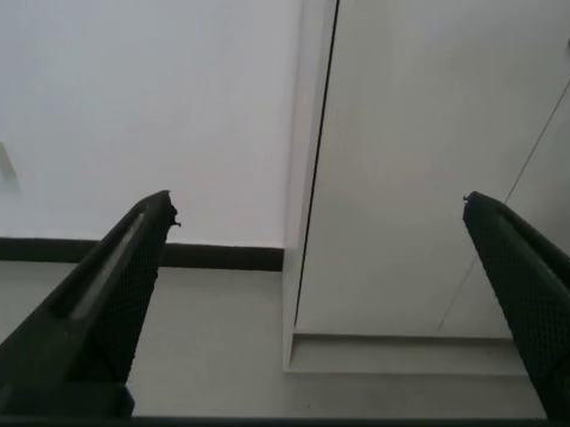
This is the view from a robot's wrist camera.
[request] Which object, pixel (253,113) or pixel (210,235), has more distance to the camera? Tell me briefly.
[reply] Pixel (210,235) is further.
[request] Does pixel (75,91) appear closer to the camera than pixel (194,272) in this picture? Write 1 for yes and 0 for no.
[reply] 1
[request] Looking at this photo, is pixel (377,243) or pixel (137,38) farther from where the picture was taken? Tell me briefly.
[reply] I think pixel (137,38).
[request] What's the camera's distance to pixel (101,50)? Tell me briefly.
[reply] 0.586 metres or so.
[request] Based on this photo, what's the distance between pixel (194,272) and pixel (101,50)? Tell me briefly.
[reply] About 0.447 metres, straight-line.
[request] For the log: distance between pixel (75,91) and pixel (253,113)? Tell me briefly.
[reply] I'd say 0.284 metres.
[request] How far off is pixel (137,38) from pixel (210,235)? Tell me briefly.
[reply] Looks like 0.377 metres.
